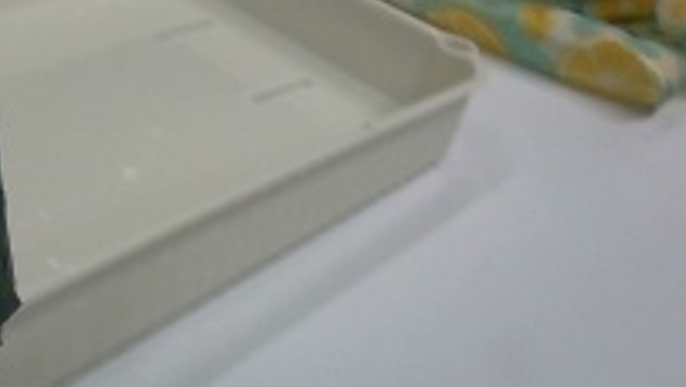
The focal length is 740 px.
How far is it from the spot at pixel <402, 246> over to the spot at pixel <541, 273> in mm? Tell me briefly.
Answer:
Straight line: 47 mm.
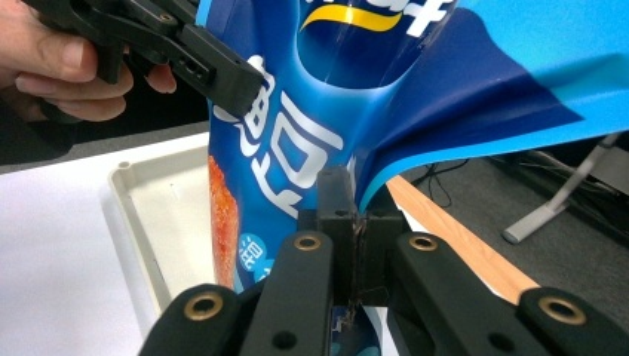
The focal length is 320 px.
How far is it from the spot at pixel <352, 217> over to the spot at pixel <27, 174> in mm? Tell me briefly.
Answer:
Straight line: 538 mm.
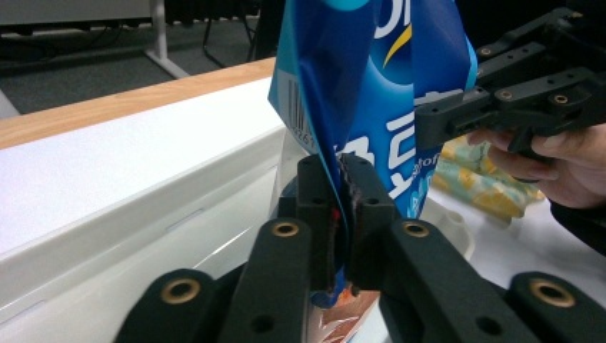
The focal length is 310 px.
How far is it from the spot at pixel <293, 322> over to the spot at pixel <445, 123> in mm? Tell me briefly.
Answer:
Straight line: 135 mm.
